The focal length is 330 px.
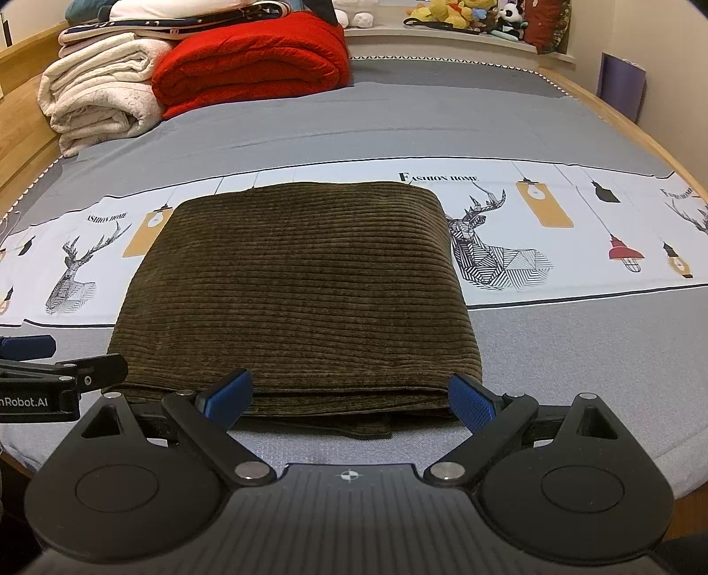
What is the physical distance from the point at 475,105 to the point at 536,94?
0.35 meters

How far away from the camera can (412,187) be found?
33.1 cm

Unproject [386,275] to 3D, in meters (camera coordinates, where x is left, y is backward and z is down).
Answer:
(-0.028, -0.270, -0.019)

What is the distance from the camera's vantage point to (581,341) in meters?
0.27

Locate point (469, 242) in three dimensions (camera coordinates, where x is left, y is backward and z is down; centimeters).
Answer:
(-13.8, -37.0, -6.6)

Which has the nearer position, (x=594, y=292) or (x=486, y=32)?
(x=594, y=292)

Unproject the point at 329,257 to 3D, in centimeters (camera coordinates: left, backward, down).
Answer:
(1.9, -27.8, -3.5)

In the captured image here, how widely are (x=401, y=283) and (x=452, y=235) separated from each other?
152mm

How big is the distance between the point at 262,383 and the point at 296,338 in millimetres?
44

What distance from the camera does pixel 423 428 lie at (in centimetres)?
23.6

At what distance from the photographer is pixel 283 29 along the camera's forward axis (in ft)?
2.08

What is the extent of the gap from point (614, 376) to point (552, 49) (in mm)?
1433

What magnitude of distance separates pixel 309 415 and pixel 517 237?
325mm

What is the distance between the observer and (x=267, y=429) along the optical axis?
24.3 cm

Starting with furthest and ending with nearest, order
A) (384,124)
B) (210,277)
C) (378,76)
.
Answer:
(378,76) > (384,124) > (210,277)

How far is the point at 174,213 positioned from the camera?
344mm

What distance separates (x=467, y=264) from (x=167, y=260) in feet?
1.04

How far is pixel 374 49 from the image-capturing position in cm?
105.8

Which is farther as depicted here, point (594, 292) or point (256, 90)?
point (256, 90)

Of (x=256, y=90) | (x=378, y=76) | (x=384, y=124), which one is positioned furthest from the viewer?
(x=378, y=76)

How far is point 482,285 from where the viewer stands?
1.072 feet

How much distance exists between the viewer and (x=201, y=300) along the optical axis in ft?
0.86

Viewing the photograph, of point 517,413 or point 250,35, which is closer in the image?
point 517,413
